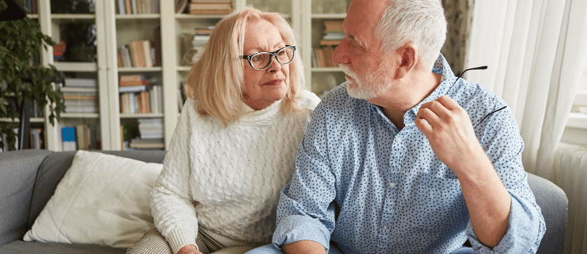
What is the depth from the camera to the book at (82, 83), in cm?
319.1
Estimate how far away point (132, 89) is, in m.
3.219
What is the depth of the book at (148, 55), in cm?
319.7
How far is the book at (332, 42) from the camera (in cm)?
319.3
